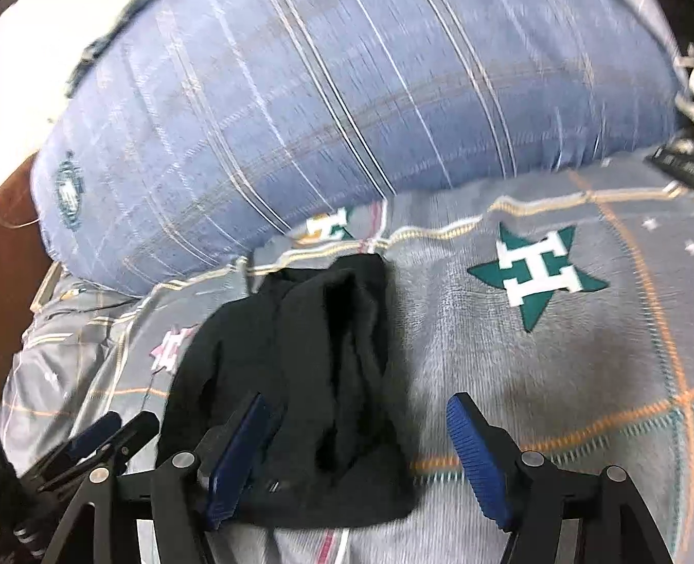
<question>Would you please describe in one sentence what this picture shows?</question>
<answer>A robot gripper is positioned over a crumpled black cloth lying on a grey bedspread decorated with stars, with a blue plaid pillow behind it.</answer>
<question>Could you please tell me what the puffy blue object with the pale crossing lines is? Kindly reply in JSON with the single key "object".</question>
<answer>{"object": "pillow"}</answer>
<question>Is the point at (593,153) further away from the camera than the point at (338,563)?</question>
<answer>yes</answer>
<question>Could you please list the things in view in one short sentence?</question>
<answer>I can see a blue plaid pillow, a crumpled black cloth, a grey patterned bedspread and a black gripper with blue finger pads.</answer>
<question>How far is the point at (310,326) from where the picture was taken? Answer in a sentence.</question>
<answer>The point at (310,326) sits about 7 inches away.</answer>
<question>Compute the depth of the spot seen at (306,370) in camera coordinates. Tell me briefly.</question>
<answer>Looks like 7 inches.</answer>
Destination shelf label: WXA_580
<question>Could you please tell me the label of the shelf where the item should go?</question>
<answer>The shelf label is WXA_580.</answer>
